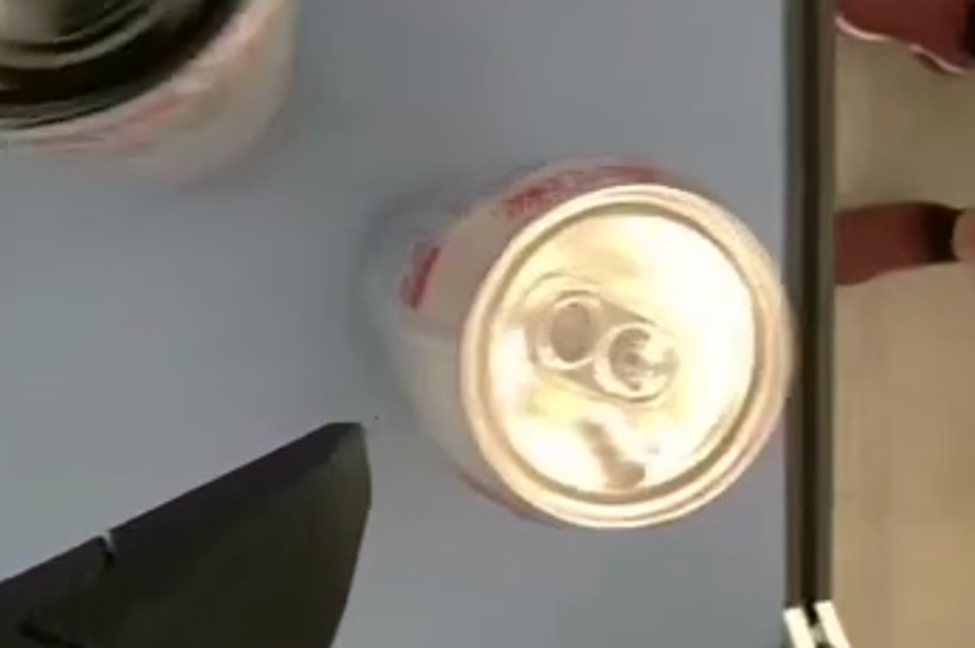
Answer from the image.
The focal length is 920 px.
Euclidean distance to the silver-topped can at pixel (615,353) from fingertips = 39 mm.
